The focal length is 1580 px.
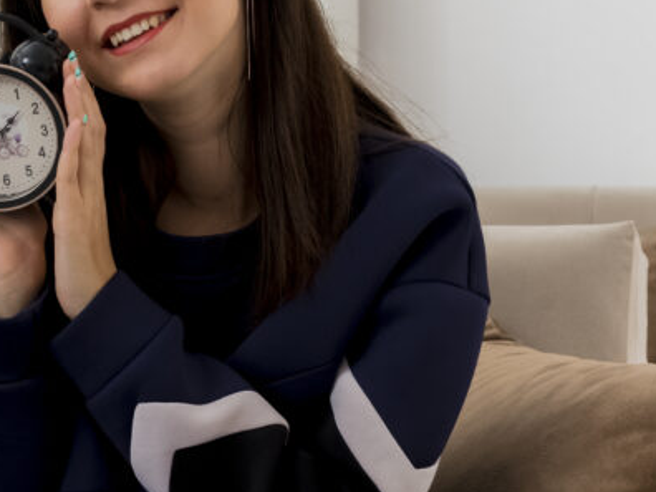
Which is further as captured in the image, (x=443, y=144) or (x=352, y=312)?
(x=443, y=144)

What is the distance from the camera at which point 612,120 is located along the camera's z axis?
11.1ft

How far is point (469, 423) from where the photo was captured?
1462mm

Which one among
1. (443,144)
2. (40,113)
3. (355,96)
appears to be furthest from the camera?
(443,144)

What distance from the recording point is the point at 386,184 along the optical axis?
1.29 meters

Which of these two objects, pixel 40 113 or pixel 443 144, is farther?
pixel 443 144

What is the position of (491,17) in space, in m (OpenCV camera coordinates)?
(0.35, -0.49, 3.45)

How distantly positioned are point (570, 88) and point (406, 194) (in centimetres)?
221

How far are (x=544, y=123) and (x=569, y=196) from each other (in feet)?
1.17

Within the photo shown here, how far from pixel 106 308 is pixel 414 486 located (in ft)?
0.89

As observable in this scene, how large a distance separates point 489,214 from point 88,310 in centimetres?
198

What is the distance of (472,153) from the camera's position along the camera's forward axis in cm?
348

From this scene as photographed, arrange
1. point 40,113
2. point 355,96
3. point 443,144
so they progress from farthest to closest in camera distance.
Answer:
point 443,144 → point 355,96 → point 40,113

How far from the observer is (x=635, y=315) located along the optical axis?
1.97 m

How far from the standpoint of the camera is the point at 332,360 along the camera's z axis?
1243 millimetres

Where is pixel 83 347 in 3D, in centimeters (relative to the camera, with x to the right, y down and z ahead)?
(-19, 8, 120)

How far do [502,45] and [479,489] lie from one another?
7.11 ft

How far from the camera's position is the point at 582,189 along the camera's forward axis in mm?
3126

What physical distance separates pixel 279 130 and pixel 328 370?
0.21m

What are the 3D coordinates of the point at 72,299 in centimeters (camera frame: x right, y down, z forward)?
(-20, 4, 122)

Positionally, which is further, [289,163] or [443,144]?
[443,144]

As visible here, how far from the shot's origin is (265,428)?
1197 millimetres

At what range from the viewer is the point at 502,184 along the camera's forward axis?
137 inches
